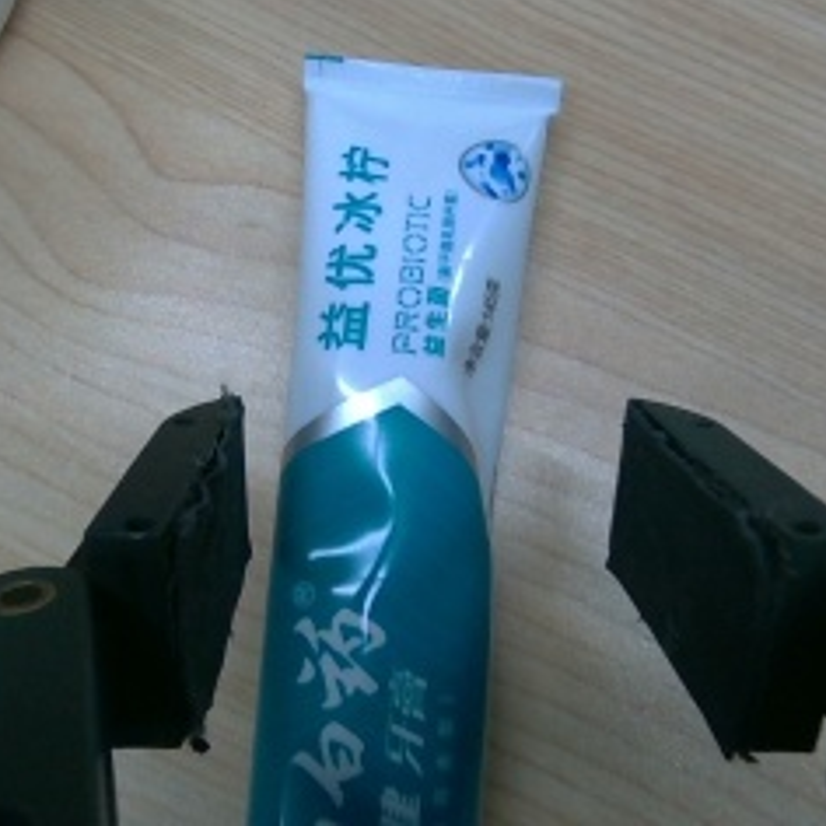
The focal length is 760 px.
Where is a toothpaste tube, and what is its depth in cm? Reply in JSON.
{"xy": [425, 134], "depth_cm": 13.0}
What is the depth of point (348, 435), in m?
0.112
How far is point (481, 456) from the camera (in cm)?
12.0
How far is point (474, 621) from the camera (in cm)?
11.1
